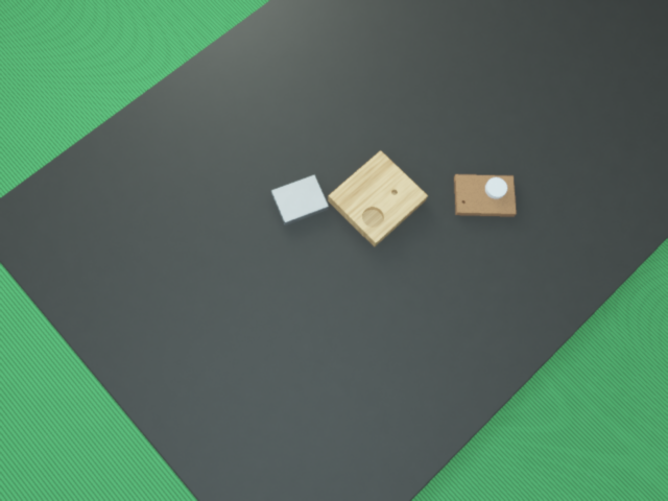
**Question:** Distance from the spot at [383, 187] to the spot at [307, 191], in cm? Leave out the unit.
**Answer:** 10.2

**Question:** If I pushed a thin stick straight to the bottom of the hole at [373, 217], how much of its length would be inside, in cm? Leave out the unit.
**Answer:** 1.1

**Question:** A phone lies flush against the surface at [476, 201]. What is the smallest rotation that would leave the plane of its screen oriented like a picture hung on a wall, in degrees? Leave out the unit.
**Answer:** 90

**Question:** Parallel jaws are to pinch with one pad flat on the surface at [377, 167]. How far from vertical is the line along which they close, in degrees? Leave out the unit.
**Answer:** 0

